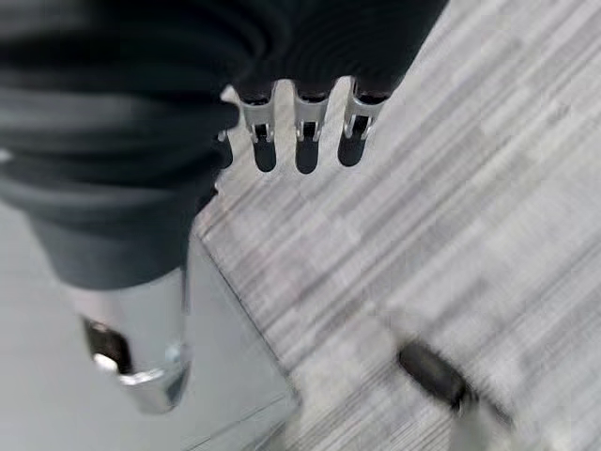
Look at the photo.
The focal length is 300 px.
Q: Length of the straight line joining the surface at (x=111, y=63) and the surface at (x=538, y=351)? Measure in cm. Leave out the unit.
A: 67.9
Q: Quick one: depth of the surface at (x=538, y=351)? Measure in cm. Leave out the unit.
A: 50.1
Q: In terms of distance to the camera, which is greater: the surface at (x=269, y=72) or the surface at (x=111, y=63)?
A: surface at (x=269, y=72)
Q: For this image, is the surface at (x=275, y=352) less than 160 cm away from the camera? (yes/no)
A: Yes
